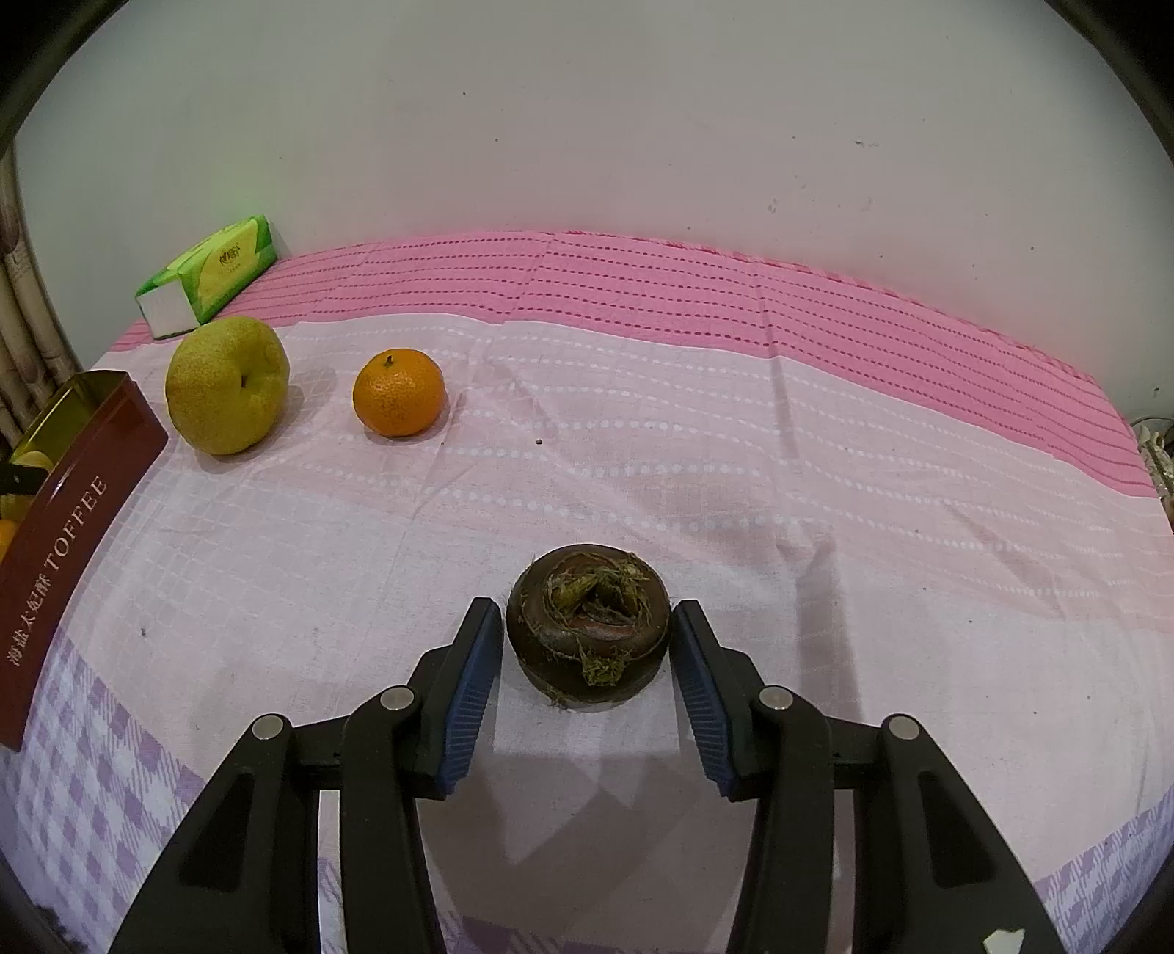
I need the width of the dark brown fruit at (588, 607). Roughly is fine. 4 centimeters.
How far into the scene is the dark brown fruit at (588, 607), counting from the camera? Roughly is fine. 11 centimeters.
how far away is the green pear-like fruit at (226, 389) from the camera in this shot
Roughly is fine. 14 centimeters.
